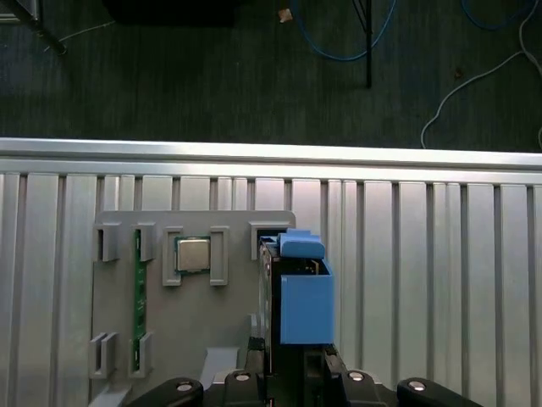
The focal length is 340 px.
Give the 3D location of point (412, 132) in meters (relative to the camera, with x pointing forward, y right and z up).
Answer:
(1.222, 0.516, 0.273)

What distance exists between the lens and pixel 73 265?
0.34 metres

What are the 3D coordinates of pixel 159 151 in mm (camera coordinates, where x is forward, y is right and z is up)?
(354, -118, 59)

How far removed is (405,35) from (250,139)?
27.74 inches

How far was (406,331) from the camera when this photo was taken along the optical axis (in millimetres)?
361

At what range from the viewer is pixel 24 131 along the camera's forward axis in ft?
3.77

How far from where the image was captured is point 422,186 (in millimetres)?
371

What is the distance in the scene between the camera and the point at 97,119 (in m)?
1.16

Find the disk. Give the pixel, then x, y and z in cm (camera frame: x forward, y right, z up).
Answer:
(301, 297), at (12.4, 1.1, -3.3)

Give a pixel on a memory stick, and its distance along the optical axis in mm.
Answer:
[139,297], 321 mm

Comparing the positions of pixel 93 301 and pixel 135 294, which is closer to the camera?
pixel 135 294

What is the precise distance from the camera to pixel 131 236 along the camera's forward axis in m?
0.34

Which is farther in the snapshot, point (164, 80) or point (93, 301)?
point (164, 80)

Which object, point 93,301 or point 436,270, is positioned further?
point 436,270

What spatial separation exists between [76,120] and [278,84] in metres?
0.72

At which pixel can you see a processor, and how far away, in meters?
[193,252], 0.335 meters

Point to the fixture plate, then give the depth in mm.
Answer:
(195, 331), 341 mm

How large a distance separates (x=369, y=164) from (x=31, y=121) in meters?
1.25

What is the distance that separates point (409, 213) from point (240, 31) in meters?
1.08

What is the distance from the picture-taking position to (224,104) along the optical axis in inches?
46.48

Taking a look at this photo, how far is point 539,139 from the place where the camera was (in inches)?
49.23
